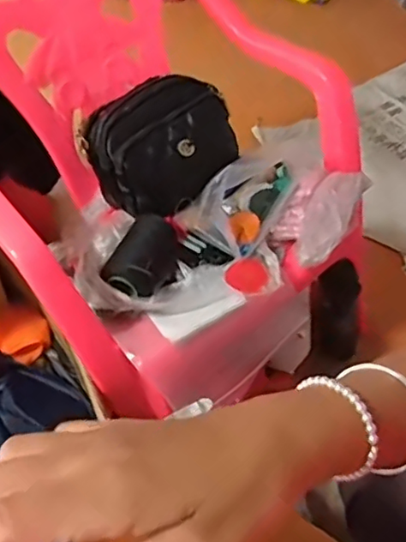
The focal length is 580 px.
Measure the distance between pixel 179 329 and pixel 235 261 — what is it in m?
0.11

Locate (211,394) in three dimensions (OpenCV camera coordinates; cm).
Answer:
(1.1, 15.6, 73.8)

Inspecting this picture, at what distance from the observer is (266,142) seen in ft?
4.58

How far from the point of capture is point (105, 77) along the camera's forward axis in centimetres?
83.8

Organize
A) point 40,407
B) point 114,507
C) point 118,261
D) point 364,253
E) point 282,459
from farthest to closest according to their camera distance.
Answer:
point 364,253 > point 40,407 > point 118,261 > point 282,459 > point 114,507

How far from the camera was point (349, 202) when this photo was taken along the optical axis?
2.411 feet

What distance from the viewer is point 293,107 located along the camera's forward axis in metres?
1.37

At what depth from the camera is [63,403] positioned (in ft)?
3.15

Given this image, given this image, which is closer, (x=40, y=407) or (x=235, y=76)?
(x=40, y=407)

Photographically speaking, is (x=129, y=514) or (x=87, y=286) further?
(x=87, y=286)

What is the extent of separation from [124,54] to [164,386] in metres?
0.48

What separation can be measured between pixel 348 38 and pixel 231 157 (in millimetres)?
1175

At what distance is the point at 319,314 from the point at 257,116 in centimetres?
73.2

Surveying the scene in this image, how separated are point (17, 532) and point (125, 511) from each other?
0.04 m

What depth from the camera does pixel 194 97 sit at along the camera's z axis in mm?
759

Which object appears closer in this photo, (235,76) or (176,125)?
(176,125)

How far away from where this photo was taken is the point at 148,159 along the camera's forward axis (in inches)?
29.72

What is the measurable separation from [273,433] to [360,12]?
172.6 cm

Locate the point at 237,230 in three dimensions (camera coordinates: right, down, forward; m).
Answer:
(0.046, -0.054, 0.751)

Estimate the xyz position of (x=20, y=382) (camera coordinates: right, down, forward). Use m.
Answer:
(-0.305, 0.185, 0.999)

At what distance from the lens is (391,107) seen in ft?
4.41

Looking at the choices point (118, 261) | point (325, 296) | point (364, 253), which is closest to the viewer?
point (118, 261)

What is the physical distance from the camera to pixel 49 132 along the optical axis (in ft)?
2.67
